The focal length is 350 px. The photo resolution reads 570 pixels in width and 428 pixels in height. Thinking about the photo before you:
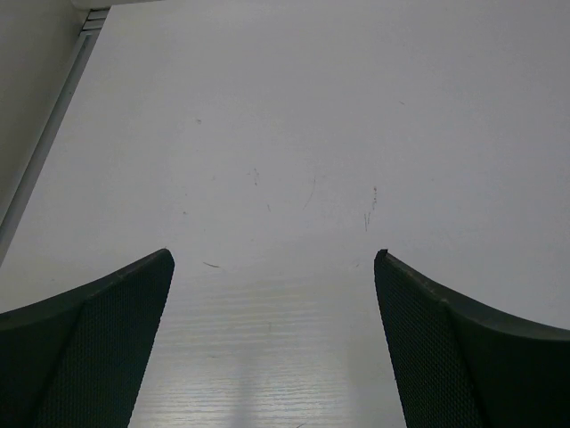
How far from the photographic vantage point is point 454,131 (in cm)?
33.0

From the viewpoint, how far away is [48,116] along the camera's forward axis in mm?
439

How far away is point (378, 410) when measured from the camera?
0.681ft

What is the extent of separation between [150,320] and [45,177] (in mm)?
290

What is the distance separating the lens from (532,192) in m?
0.287

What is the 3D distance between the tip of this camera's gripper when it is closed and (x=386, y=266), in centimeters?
4.8

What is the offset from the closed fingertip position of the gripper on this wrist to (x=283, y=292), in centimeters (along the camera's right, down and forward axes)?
(0.5, 3.8, 10.3)

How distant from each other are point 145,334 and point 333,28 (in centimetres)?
44.6

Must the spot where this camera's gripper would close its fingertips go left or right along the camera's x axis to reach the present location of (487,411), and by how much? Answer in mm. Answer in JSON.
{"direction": "right", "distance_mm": 46}

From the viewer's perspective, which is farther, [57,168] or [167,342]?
[57,168]

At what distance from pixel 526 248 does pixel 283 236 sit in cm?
18.3

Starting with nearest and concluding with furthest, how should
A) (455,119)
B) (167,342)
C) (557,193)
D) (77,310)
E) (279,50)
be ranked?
(77,310), (167,342), (557,193), (455,119), (279,50)

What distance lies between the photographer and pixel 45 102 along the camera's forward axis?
0.450 m

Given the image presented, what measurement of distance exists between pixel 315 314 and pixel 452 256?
0.367ft

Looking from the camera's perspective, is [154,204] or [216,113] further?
[216,113]

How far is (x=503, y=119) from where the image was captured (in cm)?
33.5

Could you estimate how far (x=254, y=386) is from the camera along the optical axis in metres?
0.219

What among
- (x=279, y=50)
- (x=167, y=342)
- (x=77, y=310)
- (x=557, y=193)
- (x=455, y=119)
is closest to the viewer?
(x=77, y=310)

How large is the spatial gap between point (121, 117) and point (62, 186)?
0.099m

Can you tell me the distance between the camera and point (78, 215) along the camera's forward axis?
30.3 cm

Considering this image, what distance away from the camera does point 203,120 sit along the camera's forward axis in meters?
0.359

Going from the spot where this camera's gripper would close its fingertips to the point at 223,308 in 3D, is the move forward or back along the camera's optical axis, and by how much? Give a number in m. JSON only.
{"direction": "forward", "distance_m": 0.099}

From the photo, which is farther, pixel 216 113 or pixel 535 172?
pixel 216 113

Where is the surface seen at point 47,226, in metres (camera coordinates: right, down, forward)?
(-0.206, 0.008, 0.300)

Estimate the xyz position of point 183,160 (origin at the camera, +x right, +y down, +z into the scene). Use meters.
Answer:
(-0.096, -0.054, 0.330)

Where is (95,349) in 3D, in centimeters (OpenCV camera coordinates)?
(-4.9, 3.4, 9.0)

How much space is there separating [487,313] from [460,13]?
19.62 inches
